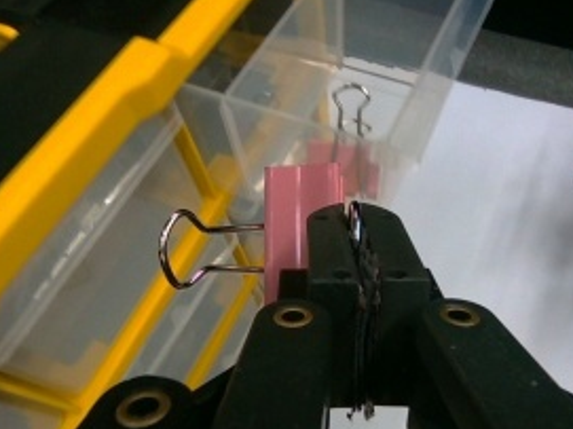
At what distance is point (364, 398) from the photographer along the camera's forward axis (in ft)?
0.270

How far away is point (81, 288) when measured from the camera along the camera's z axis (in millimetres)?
184

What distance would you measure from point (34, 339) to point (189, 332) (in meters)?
0.110

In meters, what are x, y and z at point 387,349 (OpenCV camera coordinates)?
(0.018, 0.024, 0.080)

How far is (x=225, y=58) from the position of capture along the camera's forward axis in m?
0.224

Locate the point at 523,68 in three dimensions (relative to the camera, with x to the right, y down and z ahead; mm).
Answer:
(685, -422, 1304)

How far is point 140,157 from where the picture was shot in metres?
0.177

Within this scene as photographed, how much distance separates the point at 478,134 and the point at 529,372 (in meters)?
0.511

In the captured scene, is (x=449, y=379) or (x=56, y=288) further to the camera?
(x=56, y=288)

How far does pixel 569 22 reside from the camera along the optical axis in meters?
1.199

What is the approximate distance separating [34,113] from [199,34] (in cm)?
6.8

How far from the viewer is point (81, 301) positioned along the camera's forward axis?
18.7 centimetres

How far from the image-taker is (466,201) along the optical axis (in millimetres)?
477

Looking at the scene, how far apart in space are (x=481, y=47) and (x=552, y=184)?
3.372 feet

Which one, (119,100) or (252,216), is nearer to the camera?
(119,100)

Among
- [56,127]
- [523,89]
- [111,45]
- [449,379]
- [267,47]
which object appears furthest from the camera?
[523,89]

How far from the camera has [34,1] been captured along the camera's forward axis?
199mm

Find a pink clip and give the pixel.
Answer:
(305,216)
